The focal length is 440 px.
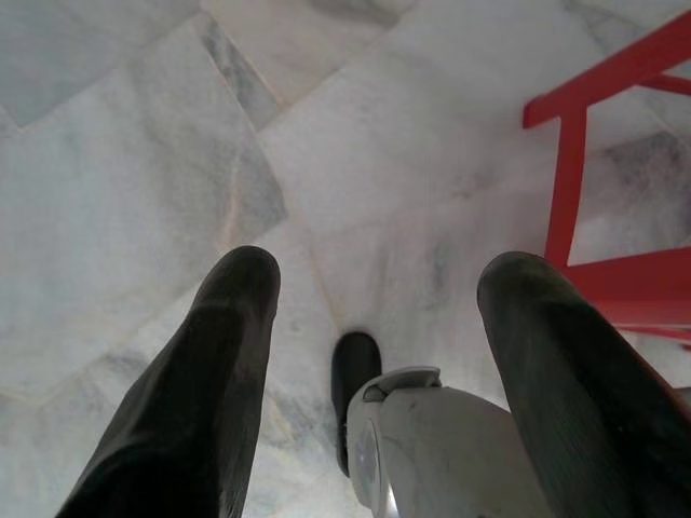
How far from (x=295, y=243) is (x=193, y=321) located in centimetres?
57.2

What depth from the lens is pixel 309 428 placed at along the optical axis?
2.053 ft

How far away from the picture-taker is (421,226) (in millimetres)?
650

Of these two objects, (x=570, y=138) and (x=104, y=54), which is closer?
(x=570, y=138)

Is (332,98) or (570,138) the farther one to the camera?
(332,98)

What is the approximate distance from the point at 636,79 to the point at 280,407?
1.939 feet

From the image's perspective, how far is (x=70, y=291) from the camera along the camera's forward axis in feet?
2.06

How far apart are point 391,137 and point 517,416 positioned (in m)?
0.61

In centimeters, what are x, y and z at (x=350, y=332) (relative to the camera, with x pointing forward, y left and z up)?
(63.6, 0.0, -11.2)

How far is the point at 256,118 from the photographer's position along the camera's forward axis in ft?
2.13

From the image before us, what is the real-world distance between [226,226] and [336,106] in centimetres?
24.2

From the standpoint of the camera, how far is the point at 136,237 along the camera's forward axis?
634 mm

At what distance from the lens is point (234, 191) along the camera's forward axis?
2.105 ft

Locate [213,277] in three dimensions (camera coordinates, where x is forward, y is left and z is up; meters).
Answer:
(0.090, 0.028, -0.005)

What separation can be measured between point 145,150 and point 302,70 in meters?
0.26

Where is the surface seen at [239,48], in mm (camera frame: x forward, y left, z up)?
(654, 167, 312)

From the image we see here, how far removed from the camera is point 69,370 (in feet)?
2.04

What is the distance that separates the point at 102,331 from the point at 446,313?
50.1cm

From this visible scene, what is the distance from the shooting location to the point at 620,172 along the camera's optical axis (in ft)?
2.21

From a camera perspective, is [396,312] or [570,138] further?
[396,312]

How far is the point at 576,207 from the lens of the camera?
1.709ft
